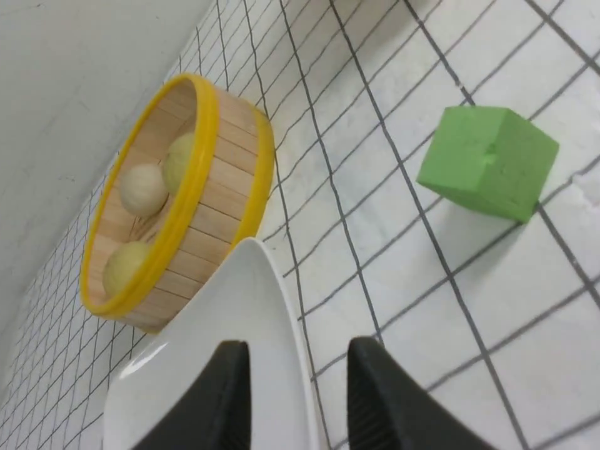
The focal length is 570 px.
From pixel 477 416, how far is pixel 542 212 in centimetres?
8.9

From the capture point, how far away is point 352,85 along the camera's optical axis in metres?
0.389

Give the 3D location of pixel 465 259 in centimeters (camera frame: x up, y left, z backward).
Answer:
(-1.6, -7.6, -26.7)

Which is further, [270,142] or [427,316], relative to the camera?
[270,142]

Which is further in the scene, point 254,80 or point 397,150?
point 254,80

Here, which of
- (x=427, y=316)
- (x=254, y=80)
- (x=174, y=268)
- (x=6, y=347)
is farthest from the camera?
(x=6, y=347)

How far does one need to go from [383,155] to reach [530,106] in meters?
0.094

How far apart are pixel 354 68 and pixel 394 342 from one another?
19.7 cm

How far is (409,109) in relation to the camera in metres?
0.334

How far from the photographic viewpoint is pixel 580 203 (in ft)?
0.760

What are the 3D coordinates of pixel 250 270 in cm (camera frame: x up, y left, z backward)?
(-3.0, 3.3, -37.7)

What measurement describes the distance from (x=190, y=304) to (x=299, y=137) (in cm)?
14.9

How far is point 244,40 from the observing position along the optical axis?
0.570 meters

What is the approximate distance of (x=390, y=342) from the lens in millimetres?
289

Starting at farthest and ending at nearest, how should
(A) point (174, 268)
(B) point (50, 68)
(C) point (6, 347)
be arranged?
(C) point (6, 347) → (B) point (50, 68) → (A) point (174, 268)

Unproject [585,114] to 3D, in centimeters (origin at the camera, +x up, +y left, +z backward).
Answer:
(4.5, -11.6, -24.1)

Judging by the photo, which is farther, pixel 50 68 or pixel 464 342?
pixel 50 68

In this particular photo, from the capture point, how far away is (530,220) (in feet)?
0.810

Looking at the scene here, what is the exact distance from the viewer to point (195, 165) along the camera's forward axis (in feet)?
1.261

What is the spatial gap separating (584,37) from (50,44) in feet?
2.243

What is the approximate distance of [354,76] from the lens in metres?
0.391

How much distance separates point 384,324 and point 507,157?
109 mm

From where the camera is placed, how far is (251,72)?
534 mm
